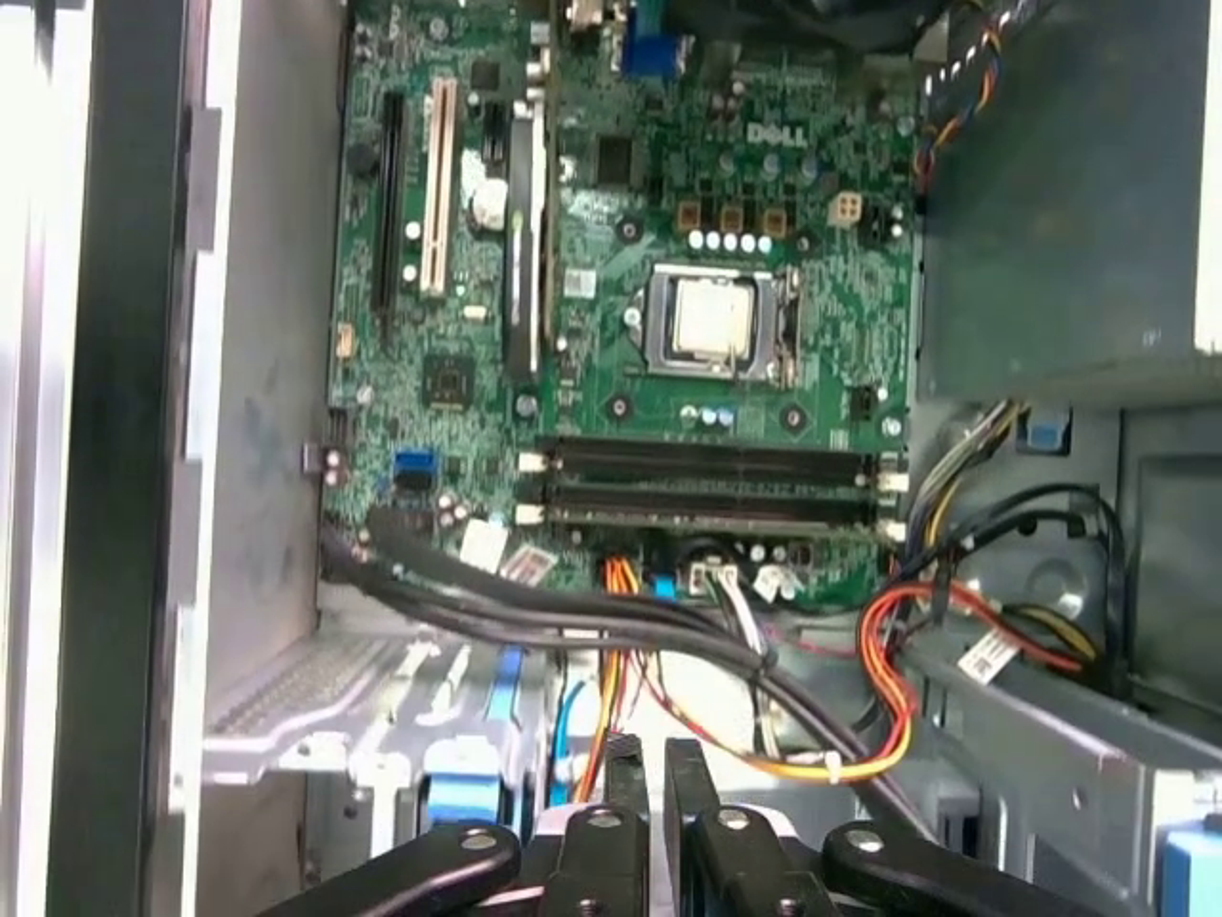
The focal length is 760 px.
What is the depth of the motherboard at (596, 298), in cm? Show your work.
Real span ≈ 24.2 cm
Opposite edges: (337, 284), (909, 316)
Span in the image = √((909 − 337)² + (316 − 284)²) = 573 px
Distance from the camera = focal length × real span ÷ span in the image = 760 × 24.2 ÷ 573 = 32.1 cm
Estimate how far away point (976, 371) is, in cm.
28.9
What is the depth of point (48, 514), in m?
0.319
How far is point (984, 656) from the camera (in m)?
0.291
